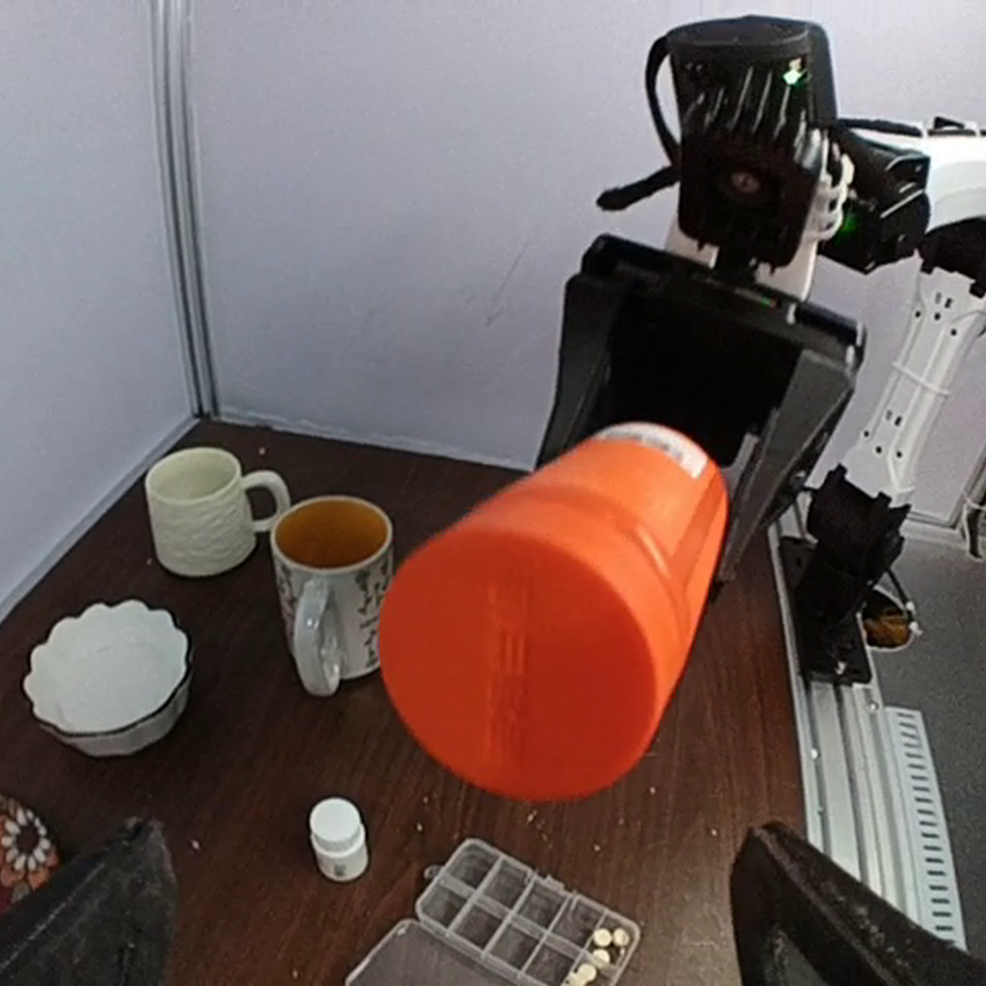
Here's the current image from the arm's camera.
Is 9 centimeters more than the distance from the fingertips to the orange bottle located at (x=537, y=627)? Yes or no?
yes

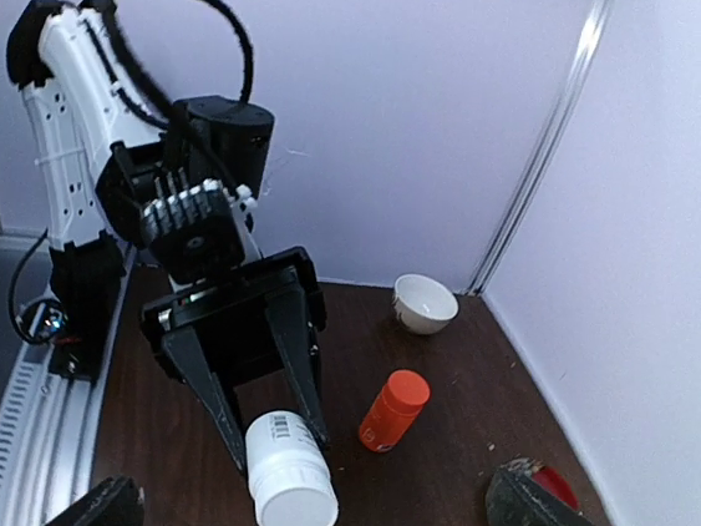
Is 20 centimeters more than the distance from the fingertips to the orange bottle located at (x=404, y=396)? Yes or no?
no

